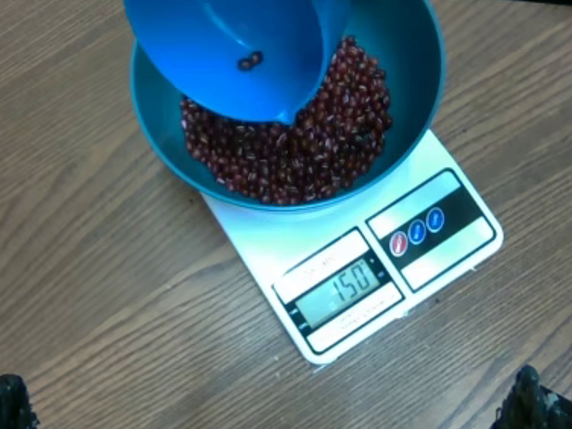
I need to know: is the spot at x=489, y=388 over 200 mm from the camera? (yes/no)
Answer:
yes
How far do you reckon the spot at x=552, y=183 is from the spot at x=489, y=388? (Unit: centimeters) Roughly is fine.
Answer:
15 cm
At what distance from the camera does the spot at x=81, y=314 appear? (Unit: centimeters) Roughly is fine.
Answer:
34 cm
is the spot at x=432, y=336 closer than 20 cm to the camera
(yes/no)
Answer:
no
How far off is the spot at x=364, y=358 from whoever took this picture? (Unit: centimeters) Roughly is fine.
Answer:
32 cm
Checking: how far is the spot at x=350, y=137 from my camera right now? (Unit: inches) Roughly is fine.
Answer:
12 in
